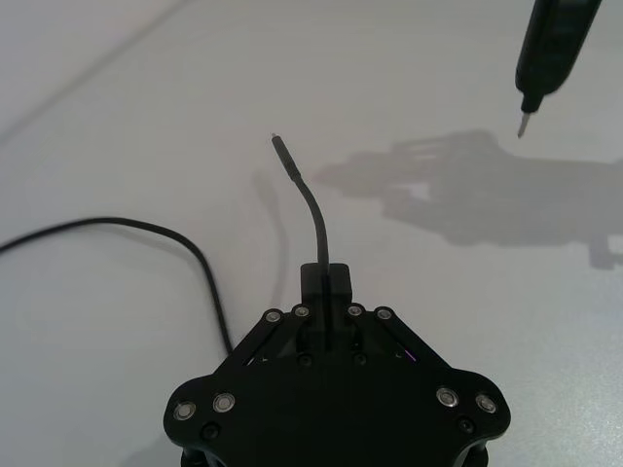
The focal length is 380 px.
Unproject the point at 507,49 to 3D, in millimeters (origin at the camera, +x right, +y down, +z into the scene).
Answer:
(185, -174, 355)

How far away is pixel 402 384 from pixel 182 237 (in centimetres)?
18.3

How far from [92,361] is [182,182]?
134 millimetres

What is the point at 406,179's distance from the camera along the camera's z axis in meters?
0.265

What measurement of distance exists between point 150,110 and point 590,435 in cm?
37.6

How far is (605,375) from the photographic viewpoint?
0.179 m

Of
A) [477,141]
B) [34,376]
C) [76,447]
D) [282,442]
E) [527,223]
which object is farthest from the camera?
[477,141]

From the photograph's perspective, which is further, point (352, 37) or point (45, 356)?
point (352, 37)

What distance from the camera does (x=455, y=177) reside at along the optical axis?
0.863 ft

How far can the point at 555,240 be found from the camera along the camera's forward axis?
225 mm

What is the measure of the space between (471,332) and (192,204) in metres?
0.193

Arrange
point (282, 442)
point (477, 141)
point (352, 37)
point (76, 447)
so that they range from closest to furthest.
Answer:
point (282, 442) < point (76, 447) < point (477, 141) < point (352, 37)

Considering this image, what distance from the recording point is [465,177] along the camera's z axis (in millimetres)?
262

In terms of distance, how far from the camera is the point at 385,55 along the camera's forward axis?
0.367 meters

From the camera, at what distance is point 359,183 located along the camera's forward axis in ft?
0.875

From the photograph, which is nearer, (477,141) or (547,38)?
(547,38)

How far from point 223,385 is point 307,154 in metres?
0.213

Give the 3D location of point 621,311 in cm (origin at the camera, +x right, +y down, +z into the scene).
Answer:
(16.1, 4.0, 19.6)

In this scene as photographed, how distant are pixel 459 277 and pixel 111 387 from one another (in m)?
0.195

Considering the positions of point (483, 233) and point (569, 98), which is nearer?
point (483, 233)

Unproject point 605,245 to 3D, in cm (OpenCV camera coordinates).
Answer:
(17.2, 0.6, 22.1)

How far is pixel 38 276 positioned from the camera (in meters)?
0.239

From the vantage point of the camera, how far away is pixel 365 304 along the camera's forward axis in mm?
211
